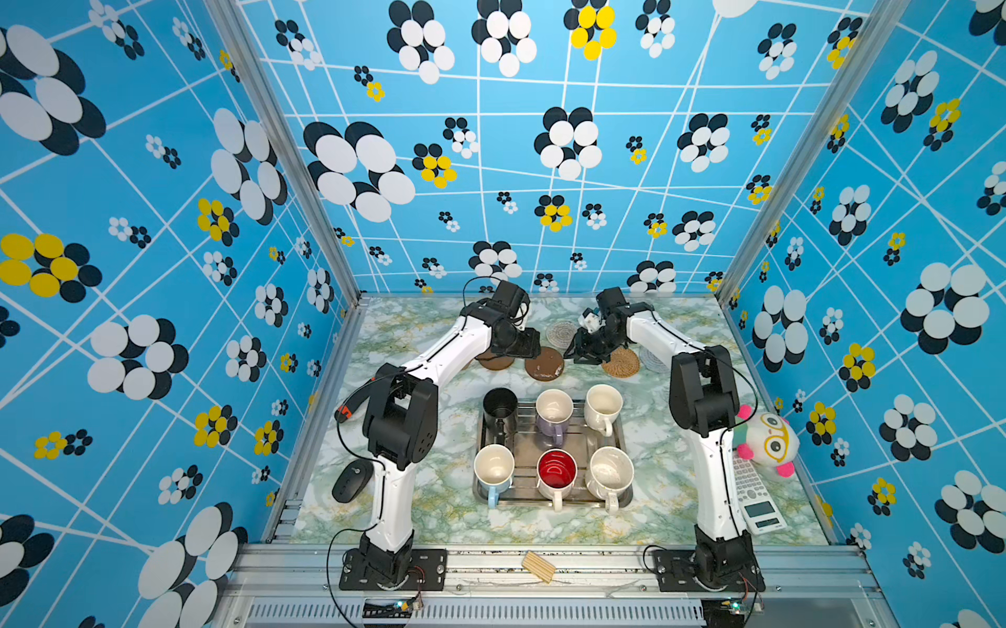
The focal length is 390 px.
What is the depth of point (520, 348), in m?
0.854
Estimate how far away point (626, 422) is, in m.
0.955
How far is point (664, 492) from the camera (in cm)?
84.9
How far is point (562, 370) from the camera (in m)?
1.052
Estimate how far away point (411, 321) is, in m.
1.165
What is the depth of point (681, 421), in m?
0.647
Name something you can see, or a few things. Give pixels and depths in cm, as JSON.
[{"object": "white mug blue handle", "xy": [493, 467], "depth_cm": 87.5}, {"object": "purple mug", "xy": [554, 410], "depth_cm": 96.2}, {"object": "red inside mug", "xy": [557, 467], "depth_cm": 86.4}, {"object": "white mug", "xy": [611, 472], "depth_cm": 86.6}, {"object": "white calculator", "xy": [750, 485], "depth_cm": 84.1}, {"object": "metal tray", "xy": [557, 453], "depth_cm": 82.4}]
